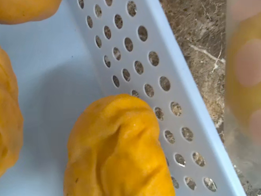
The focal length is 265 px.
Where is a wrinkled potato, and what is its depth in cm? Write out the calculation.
Position in the image: (118, 179)
Endpoints: (63, 194), (168, 168)
Span in the image = √((168 − 63)² + (194 − 168)²) = 108 px
Actual span ≈ 5.9 cm
Depth = focal length × actual span ÷ span in the image = 265 × 5.9 ÷ 108 = 14.5 cm
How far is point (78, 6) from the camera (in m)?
0.196
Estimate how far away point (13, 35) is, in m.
0.184
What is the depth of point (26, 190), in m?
0.170
